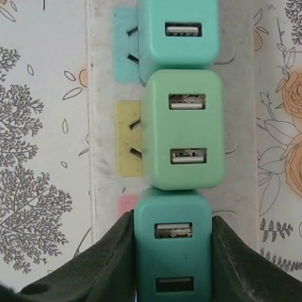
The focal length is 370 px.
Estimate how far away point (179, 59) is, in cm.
12.2
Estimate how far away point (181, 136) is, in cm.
12.1
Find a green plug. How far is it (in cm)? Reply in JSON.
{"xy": [184, 131], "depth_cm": 12.1}
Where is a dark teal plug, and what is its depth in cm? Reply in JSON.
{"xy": [172, 282], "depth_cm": 12.0}
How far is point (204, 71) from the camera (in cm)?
12.2
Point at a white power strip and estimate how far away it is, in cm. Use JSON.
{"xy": [100, 93], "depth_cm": 16.2}
